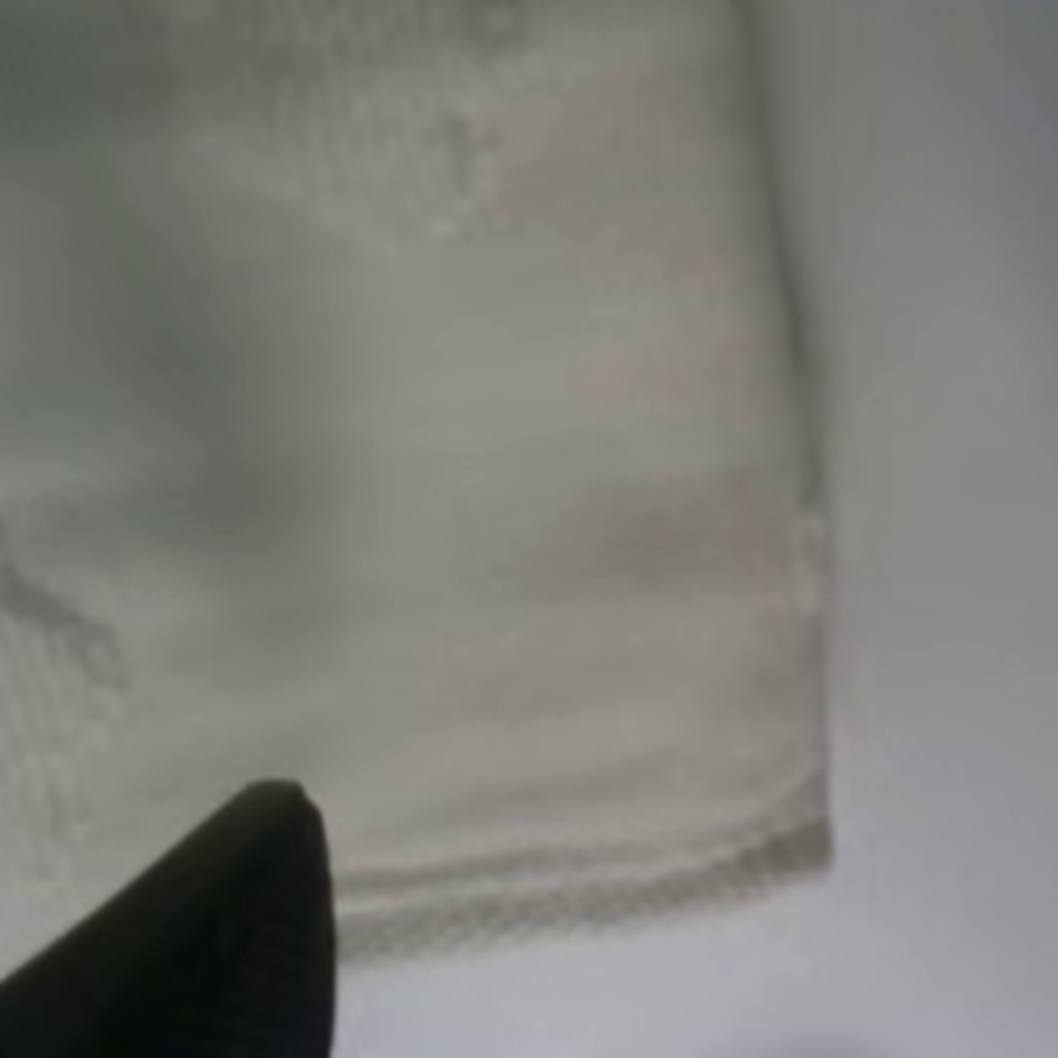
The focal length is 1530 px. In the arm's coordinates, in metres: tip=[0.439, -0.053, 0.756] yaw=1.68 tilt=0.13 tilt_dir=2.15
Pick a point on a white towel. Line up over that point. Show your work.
White towel: pixel (368, 461)
Spot straight below the gripper: (736, 634)
Offset right in the picture ≈ -0.036 m
Offset up in the picture ≈ 0.020 m
Picture right, in the arm's axes = (cos(yaw), sin(yaw)) = (cos(1.68), sin(1.68)) = (-0.109, 0.994)
Picture up, in the arm's axes = (-sin(yaw), cos(yaw)) = (-0.994, -0.109)
Move = offset right × picture right + offset up × picture up = -0.036 × (-0.109, 0.994) + 0.020 × (-0.994, -0.109) = (-0.016, -0.038) m
Target = tip + move = (0.439, -0.053) + (-0.016, -0.038) = (0.423, -0.091) m
Distance to move = √((-0.016)² + (-0.038)²) = 0.041 m
Already lined up (within 0.02 m)? 0.041 ≥ 0.02, so no
